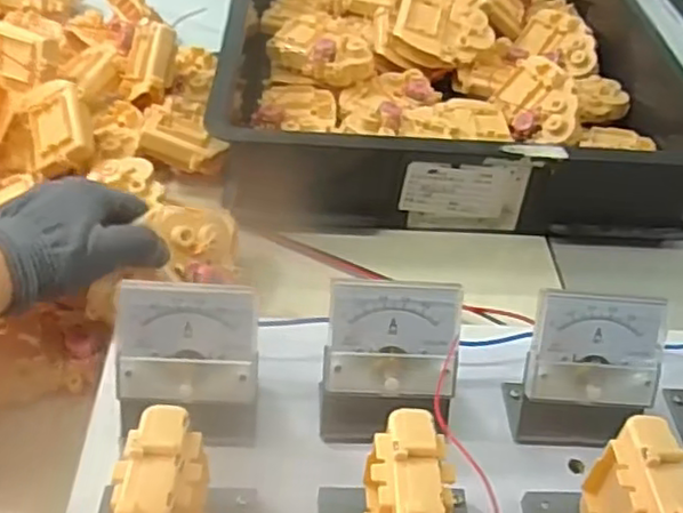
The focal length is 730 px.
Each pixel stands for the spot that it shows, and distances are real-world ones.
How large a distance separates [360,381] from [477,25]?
0.50 metres

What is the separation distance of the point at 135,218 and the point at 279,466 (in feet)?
0.62

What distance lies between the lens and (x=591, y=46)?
29.98 inches

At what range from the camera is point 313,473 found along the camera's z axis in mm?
353

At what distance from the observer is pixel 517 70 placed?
709mm

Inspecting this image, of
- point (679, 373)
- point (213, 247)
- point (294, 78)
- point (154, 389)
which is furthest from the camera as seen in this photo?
point (294, 78)

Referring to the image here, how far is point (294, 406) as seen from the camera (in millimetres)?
381

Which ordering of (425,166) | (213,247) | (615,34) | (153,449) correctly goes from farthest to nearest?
(615,34) → (425,166) → (213,247) → (153,449)

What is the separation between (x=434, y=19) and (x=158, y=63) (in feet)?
0.90

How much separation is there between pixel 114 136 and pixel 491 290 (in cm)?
32.8

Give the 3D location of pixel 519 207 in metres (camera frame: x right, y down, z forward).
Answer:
(0.144, -0.039, 0.586)

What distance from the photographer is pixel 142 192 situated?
56.7cm

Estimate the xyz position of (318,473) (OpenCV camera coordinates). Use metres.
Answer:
(-0.012, 0.107, 0.353)

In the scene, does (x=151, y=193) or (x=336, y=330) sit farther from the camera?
(x=151, y=193)

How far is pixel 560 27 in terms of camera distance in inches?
30.76

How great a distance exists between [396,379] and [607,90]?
0.49 metres

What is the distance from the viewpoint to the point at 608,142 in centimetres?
66.1

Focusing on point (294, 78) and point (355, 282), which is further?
point (294, 78)

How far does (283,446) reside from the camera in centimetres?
36.3

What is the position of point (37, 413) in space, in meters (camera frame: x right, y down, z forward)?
(-0.181, 0.093, 0.433)

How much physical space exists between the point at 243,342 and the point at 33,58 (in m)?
0.39

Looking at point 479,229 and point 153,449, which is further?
point 479,229

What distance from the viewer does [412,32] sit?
724 mm
